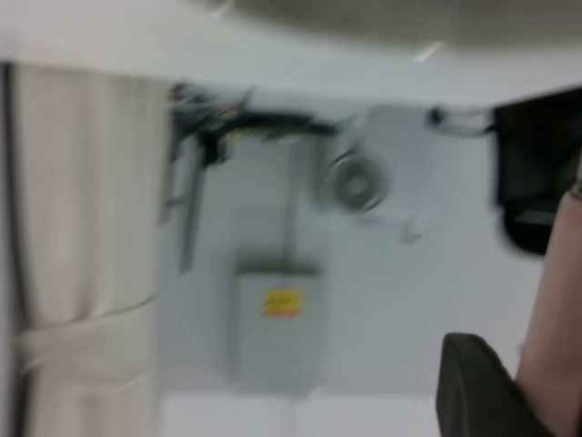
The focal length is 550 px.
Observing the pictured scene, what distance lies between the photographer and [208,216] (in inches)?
56.97

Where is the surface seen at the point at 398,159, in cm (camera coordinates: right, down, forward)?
(28.2, -15.9, 138.8)

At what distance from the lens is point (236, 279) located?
144.9 cm

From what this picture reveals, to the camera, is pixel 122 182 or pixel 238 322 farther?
pixel 238 322

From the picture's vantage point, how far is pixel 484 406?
9.3cm

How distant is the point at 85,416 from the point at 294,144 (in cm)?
89.8

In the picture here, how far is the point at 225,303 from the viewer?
1.456m

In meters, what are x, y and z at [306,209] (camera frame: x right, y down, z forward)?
(0.054, -0.034, 1.426)

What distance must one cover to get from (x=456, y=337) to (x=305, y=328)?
1347 millimetres

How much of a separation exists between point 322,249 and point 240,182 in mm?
275

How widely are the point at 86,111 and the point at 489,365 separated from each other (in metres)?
0.616

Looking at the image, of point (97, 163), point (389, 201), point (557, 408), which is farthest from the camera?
point (389, 201)

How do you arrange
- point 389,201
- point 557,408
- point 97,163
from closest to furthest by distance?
point 557,408 < point 97,163 < point 389,201

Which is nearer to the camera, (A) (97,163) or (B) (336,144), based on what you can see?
(A) (97,163)

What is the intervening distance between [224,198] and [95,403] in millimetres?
811

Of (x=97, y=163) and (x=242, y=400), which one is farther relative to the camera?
(x=242, y=400)

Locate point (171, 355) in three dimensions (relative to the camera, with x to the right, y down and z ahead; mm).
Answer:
(-305, 352, 1477)

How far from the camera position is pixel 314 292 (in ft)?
4.709

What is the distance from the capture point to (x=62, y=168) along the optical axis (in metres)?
0.641

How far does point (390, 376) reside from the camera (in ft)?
4.718

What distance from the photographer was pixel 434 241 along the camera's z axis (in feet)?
4.583

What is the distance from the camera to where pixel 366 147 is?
4.577 ft

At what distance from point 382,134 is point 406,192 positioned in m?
0.159
